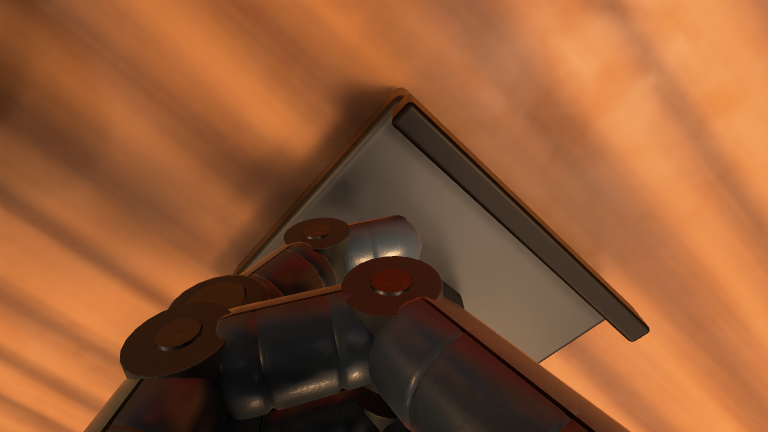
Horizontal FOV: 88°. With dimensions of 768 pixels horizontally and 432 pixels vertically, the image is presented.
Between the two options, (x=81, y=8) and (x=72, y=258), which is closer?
(x=81, y=8)

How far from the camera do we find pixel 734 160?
0.172 meters

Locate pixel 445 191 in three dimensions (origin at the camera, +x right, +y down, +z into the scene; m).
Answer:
(0.024, -0.010, 0.156)

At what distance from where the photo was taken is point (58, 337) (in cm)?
22.8

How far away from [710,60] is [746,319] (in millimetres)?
142

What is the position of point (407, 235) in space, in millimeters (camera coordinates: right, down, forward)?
(7, 5, 112)

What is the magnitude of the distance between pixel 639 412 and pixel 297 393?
26.5 cm

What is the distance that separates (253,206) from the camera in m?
0.188

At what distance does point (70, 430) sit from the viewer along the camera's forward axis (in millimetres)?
265

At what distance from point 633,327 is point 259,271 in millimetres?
152

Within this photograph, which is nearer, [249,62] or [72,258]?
[249,62]

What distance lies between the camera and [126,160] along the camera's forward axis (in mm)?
179

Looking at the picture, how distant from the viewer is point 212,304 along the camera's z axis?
67 mm

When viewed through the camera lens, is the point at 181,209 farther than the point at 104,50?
Yes

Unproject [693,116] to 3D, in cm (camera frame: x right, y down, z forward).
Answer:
(12.7, -4.1, 16.5)

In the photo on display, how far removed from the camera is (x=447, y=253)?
169 mm

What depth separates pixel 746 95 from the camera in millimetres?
160

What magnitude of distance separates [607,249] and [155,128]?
21.4 centimetres

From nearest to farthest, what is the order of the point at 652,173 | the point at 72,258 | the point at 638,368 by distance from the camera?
1. the point at 652,173
2. the point at 72,258
3. the point at 638,368

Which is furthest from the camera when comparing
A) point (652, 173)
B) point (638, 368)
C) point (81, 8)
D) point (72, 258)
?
point (638, 368)

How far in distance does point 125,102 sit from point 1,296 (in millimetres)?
141

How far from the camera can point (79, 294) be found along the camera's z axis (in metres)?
0.213

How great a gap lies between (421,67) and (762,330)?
22.8 cm
